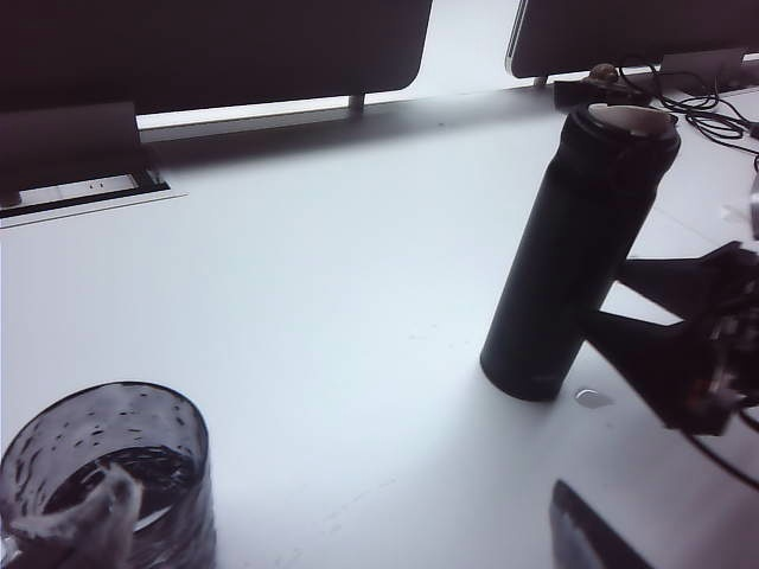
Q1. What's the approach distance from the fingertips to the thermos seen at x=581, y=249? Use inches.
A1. Approximately 9.2 inches.

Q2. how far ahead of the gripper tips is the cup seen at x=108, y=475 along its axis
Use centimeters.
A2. Approximately 11.5 centimeters.

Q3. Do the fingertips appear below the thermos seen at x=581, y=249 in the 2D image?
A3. Yes.

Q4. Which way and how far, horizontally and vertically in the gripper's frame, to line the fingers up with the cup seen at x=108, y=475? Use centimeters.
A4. Left by 12.5 centimeters, down by 12.5 centimeters.

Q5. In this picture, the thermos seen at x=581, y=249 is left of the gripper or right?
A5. Right.

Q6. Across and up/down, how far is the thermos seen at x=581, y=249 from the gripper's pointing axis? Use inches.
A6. Right by 4.8 inches, down by 2.3 inches.

